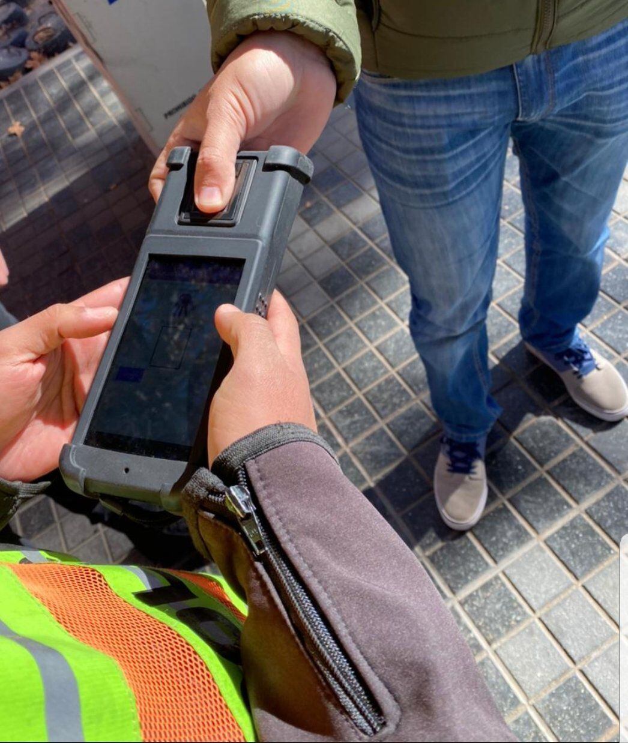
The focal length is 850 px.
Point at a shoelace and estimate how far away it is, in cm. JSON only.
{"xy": [578, 359], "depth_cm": 131.3}
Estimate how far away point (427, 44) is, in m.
0.831
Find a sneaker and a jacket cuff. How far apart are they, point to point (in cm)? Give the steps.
Sneaker: at (461, 483), depth ≈ 124.9 cm
Jacket cuff: at (262, 446), depth ≈ 63.6 cm
Gap in the image plane ≈ 27.5 cm
Depth gap = 124.9 - 63.6 = 61.3 cm
Total distance = √(gap in the image plane² + depth gap²) = √(27.5² + 61.3²) = 67.2 cm
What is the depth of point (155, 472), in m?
0.749
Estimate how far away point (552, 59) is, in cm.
85.6
